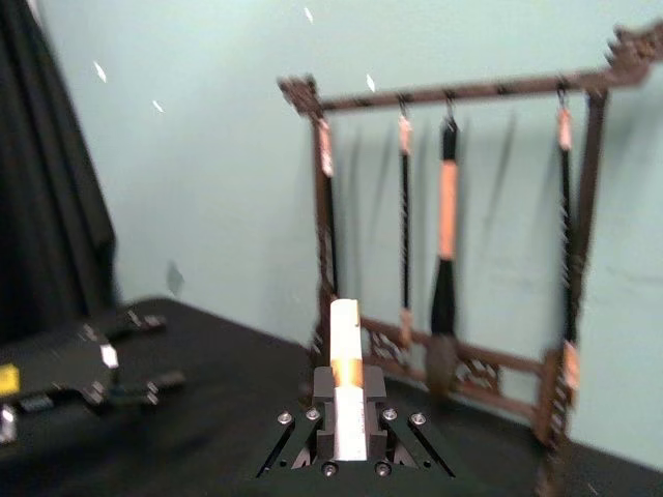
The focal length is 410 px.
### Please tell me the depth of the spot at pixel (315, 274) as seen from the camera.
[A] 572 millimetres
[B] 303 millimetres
A

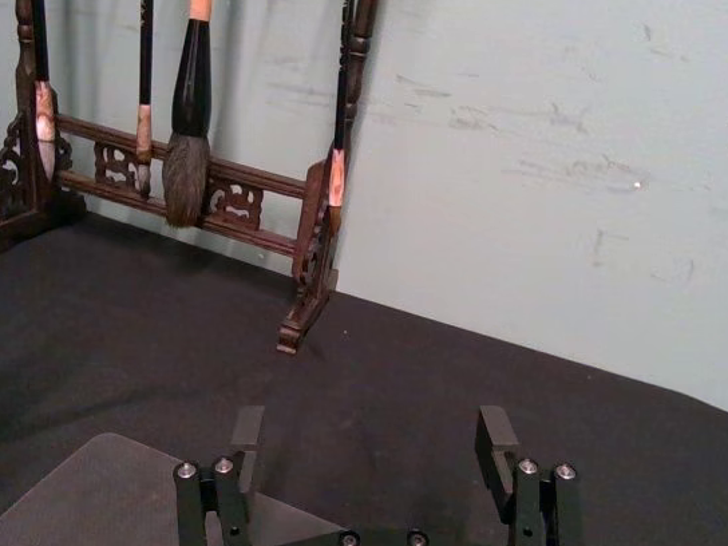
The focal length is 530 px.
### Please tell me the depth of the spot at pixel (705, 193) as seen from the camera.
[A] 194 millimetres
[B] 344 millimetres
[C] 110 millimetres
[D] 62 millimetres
B

